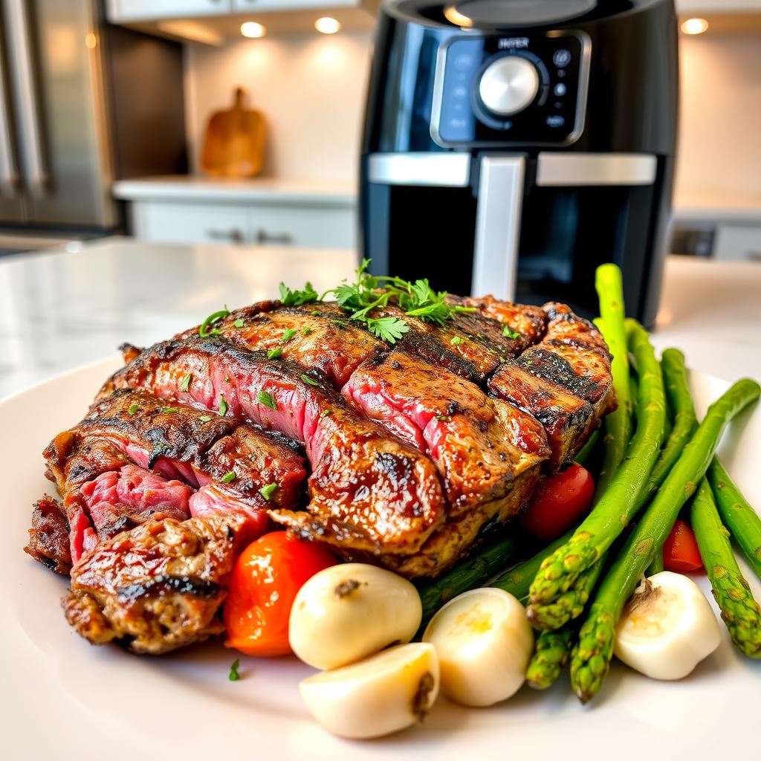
Please tell me the depth of the asparagus spear at (617, 490) as seen from the camera.
[A] 1312 mm [B] 332 mm [C] 167 mm [D] 660 mm
B
Looking at this picture, how long is the peeled garlic at (374, 693)?
[A] 33 mm [B] 21 mm
A
So how long's the roasted cherry tomato at (268, 591)?
[A] 12 mm [B] 35 mm [C] 20 mm
B
